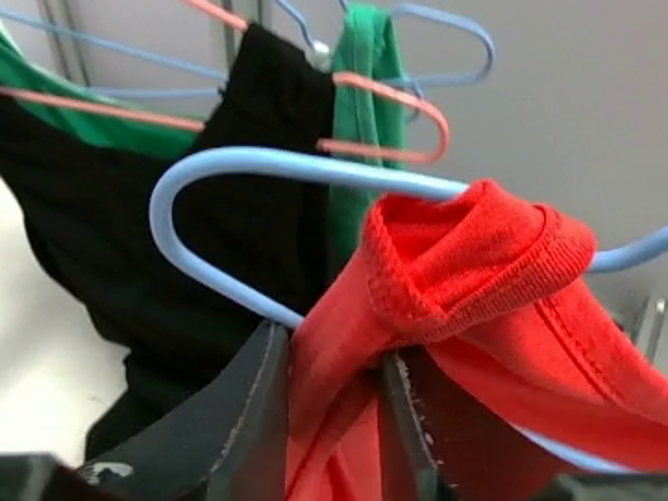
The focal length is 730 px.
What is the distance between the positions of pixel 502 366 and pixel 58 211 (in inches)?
16.94

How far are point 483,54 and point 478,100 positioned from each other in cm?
5.0

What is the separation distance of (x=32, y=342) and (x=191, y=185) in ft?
1.11

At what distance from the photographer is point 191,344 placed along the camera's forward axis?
0.54 m

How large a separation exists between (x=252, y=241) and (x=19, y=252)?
40.2cm

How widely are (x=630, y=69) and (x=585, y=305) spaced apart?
1.604ft

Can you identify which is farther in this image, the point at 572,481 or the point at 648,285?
the point at 648,285

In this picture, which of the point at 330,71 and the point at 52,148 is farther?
the point at 52,148

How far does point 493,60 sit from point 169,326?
1.107 ft

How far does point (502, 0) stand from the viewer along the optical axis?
0.57 m

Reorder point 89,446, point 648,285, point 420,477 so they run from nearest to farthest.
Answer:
point 420,477 → point 89,446 → point 648,285

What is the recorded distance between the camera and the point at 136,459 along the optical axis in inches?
3.04

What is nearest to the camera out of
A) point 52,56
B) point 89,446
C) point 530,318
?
point 530,318

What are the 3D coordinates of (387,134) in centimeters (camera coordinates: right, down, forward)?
(3.1, -6.8, 42.2)

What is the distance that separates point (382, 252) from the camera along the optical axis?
11.9cm

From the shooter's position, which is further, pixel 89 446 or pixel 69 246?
pixel 89 446

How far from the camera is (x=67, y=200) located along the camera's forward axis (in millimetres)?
492

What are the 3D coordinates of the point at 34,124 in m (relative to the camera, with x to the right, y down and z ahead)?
(-0.189, -0.079, 0.457)

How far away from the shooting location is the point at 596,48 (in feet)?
1.85

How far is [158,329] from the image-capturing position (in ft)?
1.77

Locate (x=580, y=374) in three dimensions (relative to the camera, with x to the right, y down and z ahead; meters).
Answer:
(0.048, 0.024, 0.142)

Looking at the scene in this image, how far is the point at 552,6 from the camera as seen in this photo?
55.6cm

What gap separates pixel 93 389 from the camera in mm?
652
